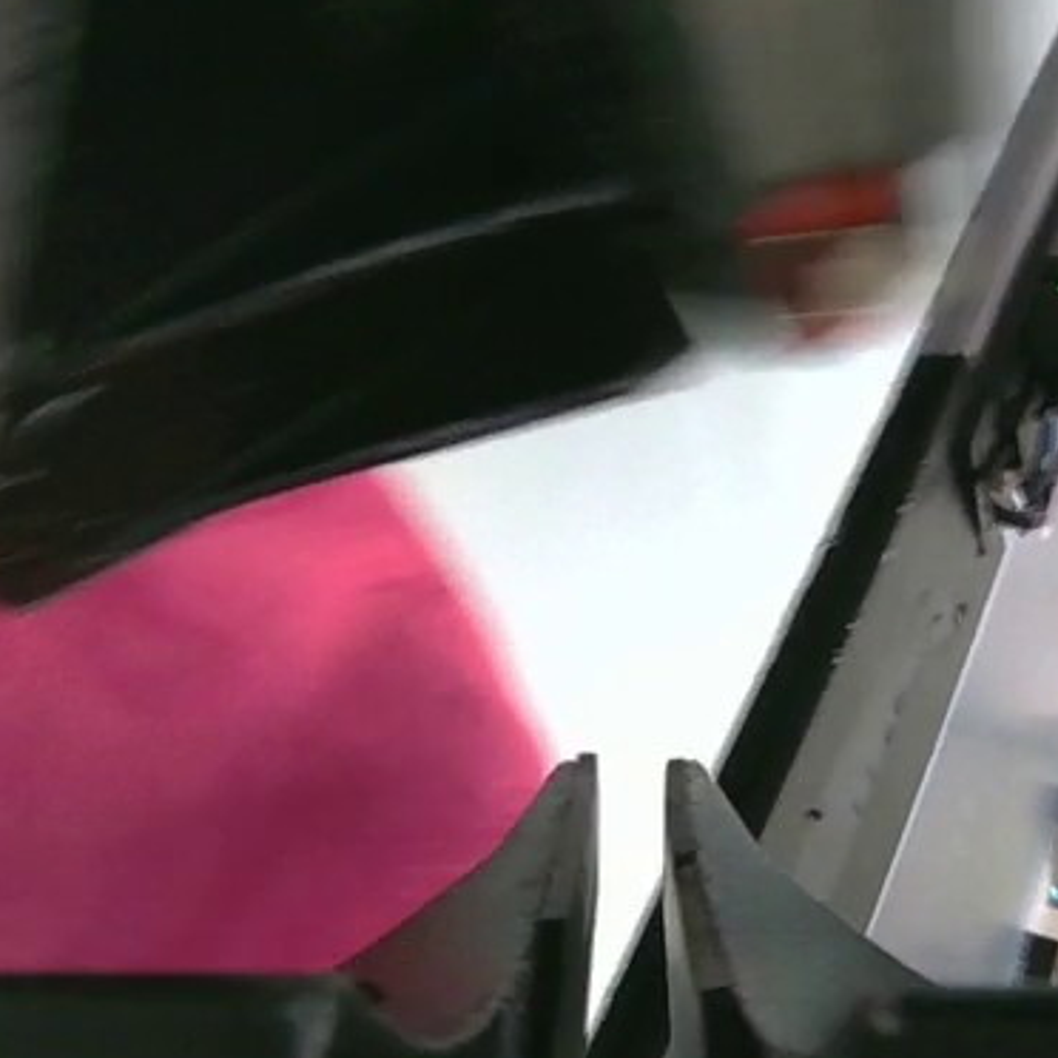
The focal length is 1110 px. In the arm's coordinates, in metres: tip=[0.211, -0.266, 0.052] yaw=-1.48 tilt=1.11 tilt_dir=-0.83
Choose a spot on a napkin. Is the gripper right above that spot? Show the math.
Napkin: at (89, 732)
Where the gripper would land: (399, 729)
Offset right in the picture ≈ -0.046 m
Offset up in the picture ≈ 0.014 m
Picture right, in the arm's axes = (cos(yaw), sin(yaw)) = (cos(-1.48), sin(-1.48)) = (0.091, -0.996)
Picture up, in the arm's axes = (-sin(yaw), cos(yaw)) = (0.996, 0.091)
Move = offset right × picture right + offset up × picture up = -0.046 × (0.091, -0.996) + 0.014 × (0.996, 0.091) = (0.010, 0.047) m
New position = tip + move = (0.211, -0.266) + (0.010, 0.047) = (0.221, -0.219) m
Length of the move = √(0.010² + 0.047²) = 0.048 m
Lined up (within 0.02 m)? 0.048 ≥ 0.02, so no
